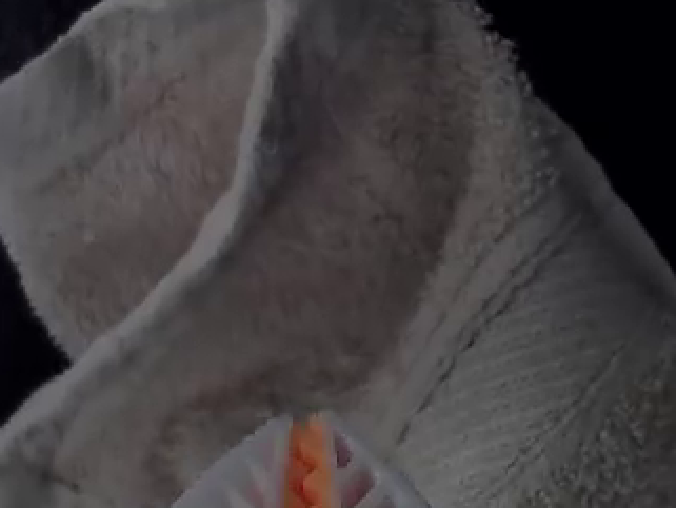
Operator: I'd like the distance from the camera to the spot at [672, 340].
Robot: approx. 18.4 centimetres
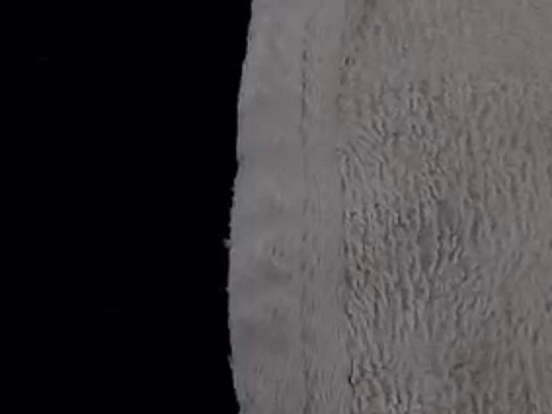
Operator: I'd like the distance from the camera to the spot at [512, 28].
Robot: approx. 18.9 centimetres
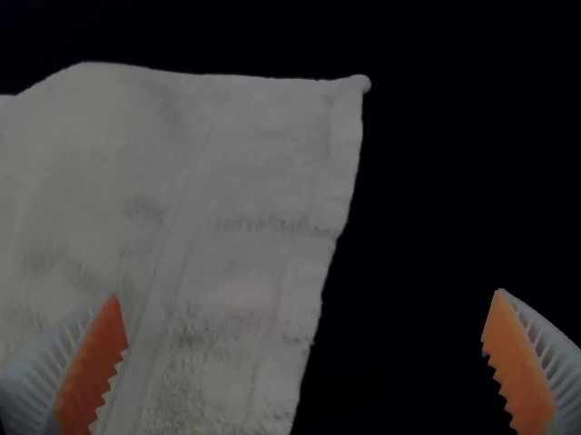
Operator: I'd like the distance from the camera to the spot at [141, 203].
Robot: approx. 24.6 centimetres
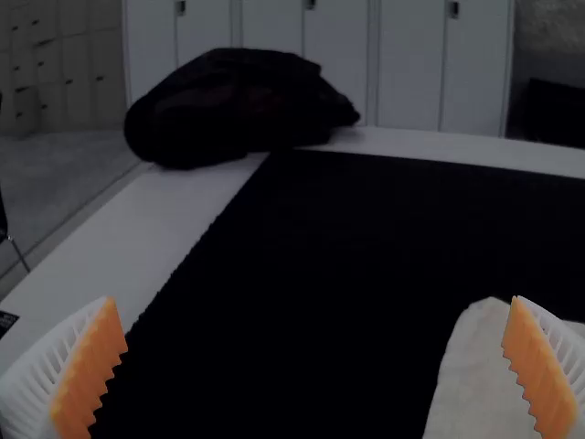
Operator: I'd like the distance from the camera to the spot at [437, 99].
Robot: approx. 346.9 centimetres
